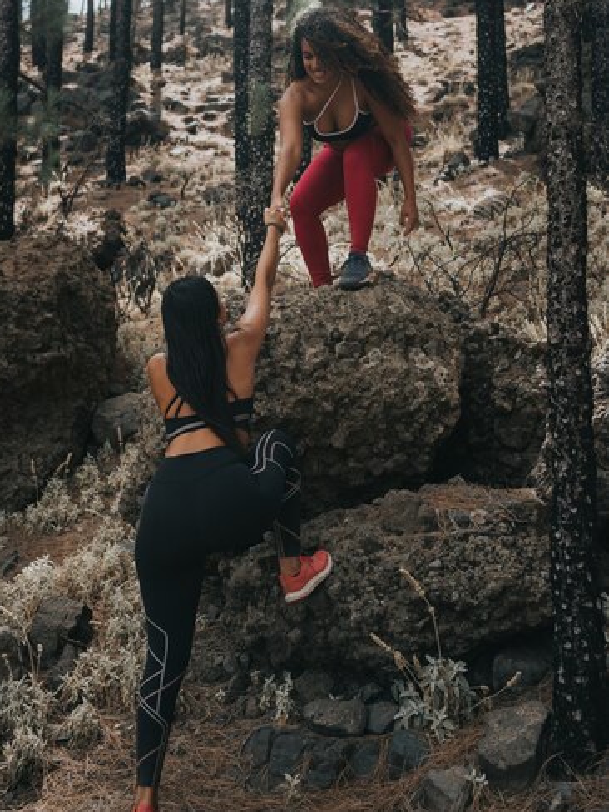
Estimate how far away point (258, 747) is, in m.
4.230
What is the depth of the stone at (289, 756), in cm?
411.7
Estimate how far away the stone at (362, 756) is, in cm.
400.0
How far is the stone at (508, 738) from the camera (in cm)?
368.6
